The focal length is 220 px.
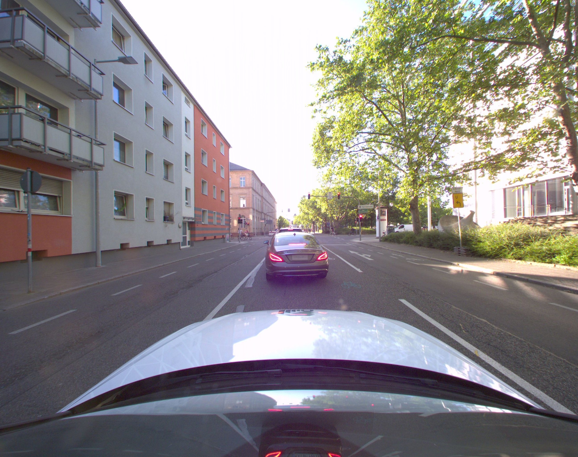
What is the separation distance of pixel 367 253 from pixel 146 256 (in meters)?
13.1

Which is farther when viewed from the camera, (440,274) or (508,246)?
(508,246)

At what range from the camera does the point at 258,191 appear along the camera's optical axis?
173 ft

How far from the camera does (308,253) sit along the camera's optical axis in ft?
19.1

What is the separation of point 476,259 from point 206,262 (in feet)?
41.2

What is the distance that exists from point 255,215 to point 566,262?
1634 inches

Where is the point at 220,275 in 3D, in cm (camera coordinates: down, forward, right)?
(166, 749, -250)

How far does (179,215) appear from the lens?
1581 centimetres

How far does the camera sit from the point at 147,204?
1284cm

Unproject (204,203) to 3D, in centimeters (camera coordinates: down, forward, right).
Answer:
(-219, 2023, -830)

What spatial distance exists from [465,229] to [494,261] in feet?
12.5

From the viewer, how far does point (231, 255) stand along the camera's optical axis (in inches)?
522

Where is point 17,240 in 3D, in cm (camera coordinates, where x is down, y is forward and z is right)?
(40, 662, -843)

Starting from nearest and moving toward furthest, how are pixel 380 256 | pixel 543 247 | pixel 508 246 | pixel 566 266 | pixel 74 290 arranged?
pixel 74 290 < pixel 566 266 < pixel 543 247 < pixel 508 246 < pixel 380 256

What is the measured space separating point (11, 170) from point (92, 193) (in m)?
2.51

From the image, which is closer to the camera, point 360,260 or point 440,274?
point 440,274

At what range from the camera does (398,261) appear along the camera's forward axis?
33.3 ft

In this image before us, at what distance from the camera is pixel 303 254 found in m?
5.89

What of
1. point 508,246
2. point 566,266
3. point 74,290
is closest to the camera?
point 74,290

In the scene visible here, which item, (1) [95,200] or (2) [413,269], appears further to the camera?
(1) [95,200]

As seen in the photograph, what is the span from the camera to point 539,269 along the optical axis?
703 cm

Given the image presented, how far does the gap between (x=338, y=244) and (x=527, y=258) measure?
43.7 ft

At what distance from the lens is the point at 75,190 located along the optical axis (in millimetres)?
8412
